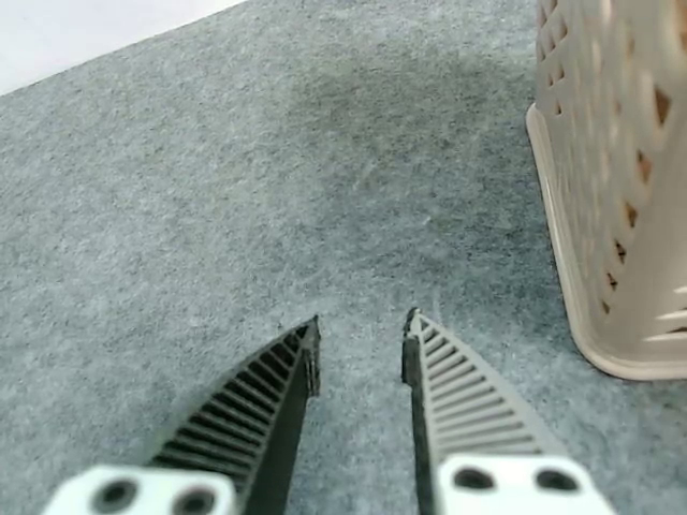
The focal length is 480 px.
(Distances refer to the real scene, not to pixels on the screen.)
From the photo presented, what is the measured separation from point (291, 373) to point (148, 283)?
16.1 centimetres

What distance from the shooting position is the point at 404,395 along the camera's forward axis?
0.18 metres

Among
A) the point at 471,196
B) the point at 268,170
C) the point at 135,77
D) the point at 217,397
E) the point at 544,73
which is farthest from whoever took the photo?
the point at 135,77

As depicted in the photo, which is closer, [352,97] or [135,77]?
[352,97]

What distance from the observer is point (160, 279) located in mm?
244

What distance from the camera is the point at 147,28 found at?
386 mm

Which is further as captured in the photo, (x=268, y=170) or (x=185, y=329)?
(x=268, y=170)

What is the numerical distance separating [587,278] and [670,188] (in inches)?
2.77

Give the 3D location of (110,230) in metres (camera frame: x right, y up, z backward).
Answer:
(-0.132, 0.015, -0.275)

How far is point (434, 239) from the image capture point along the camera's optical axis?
0.21m

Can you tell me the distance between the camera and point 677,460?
14.1cm

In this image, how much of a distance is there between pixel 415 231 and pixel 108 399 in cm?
15.4

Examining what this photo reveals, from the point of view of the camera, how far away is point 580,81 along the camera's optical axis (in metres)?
0.14

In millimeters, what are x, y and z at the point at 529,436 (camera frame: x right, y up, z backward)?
(32, -31, -84)

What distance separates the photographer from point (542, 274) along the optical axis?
18.5 cm

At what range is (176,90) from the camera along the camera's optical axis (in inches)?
13.15

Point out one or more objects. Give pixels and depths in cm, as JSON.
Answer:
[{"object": "basket", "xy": [601, 236], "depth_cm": 13.4}]

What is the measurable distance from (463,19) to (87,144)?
25.5 cm
